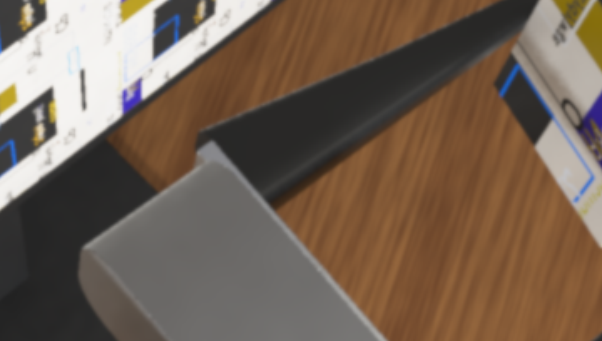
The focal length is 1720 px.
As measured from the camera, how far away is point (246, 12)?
803mm

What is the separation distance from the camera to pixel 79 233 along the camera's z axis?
88.0 centimetres

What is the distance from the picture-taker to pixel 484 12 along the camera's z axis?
1.683 feet

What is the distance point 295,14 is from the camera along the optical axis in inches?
37.93

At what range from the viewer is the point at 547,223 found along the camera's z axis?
36.10 inches
